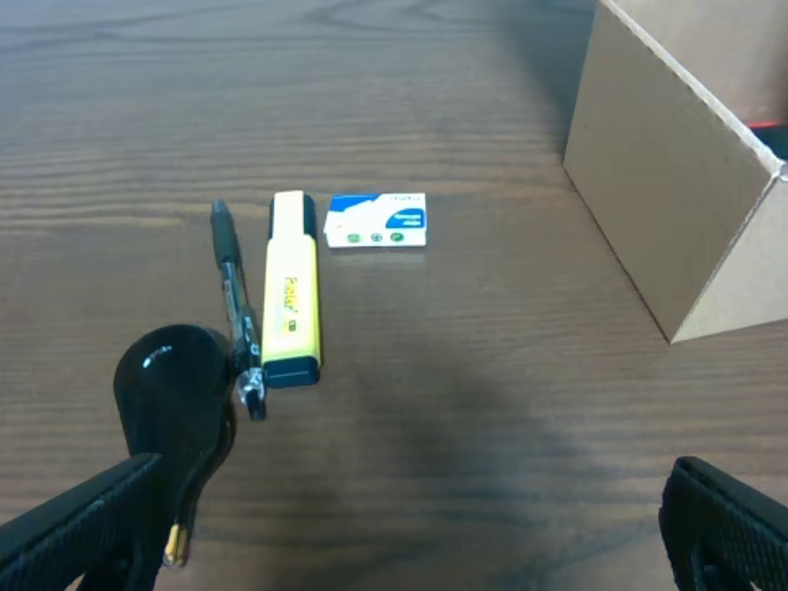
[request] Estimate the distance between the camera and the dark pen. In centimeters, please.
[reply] 23.3 centimetres
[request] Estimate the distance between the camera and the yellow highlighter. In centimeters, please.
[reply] 24.9 centimetres
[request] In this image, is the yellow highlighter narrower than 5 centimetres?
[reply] Yep
